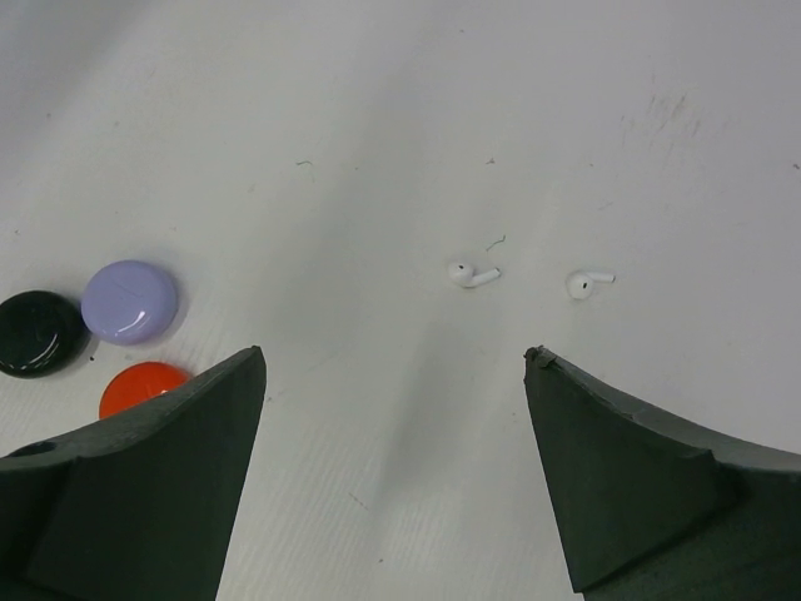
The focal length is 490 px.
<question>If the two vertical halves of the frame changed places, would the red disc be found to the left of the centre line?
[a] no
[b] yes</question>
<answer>a</answer>
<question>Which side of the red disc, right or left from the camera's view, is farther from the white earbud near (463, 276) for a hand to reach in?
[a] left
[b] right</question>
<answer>a</answer>
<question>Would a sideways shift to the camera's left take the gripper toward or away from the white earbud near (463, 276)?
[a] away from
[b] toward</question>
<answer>a</answer>
